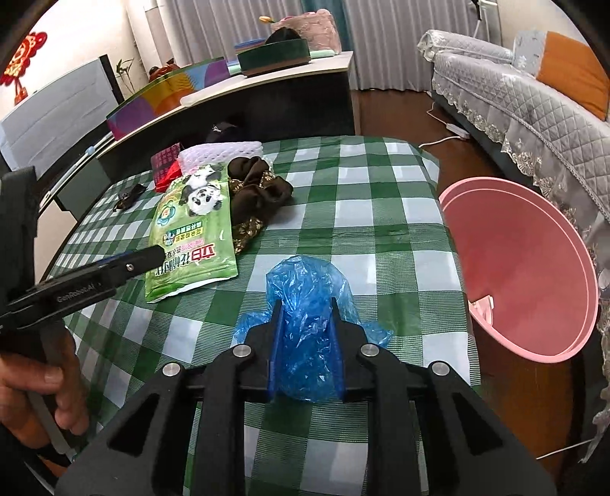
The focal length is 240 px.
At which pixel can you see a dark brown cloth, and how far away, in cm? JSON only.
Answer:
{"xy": [259, 191], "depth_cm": 18.6}

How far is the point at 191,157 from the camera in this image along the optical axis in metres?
0.209

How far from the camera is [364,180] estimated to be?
217 mm

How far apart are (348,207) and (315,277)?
0.310 ft

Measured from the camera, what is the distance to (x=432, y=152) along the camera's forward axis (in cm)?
80.2

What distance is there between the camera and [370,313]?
0.430 ft

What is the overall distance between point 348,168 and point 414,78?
6.771ft

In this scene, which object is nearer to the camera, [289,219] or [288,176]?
[289,219]

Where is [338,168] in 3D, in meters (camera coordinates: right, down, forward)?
(0.036, -0.087, 0.239)

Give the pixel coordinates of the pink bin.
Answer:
(534, 275)

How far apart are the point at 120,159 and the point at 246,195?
44.0 centimetres

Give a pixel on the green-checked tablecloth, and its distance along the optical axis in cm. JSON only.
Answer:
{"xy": [381, 198], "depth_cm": 19.2}

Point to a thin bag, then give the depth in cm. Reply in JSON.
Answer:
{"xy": [309, 317], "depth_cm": 10.4}

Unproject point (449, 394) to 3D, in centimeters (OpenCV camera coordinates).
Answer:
(4.4, 4.4, 5.1)

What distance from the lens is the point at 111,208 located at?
34.6 cm

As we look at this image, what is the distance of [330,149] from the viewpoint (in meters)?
0.275

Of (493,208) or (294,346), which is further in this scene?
(493,208)

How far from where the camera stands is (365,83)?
1.629 metres

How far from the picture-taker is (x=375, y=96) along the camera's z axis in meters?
1.512

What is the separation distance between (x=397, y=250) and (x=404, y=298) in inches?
1.50

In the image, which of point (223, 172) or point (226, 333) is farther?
point (223, 172)
